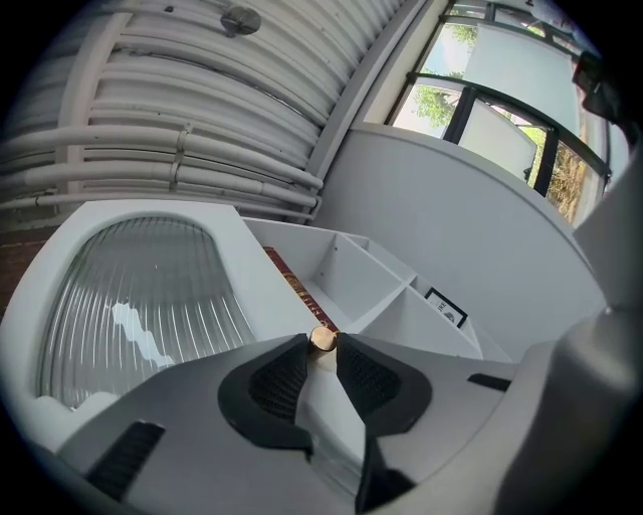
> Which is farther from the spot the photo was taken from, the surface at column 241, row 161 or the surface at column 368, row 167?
The surface at column 368, row 167.
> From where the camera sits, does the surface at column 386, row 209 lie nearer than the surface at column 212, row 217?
Nope.
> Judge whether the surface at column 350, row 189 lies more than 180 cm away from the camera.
Nope.
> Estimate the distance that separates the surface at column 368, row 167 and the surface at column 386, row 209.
39.4 cm.
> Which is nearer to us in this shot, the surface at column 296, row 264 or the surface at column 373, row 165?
The surface at column 296, row 264.
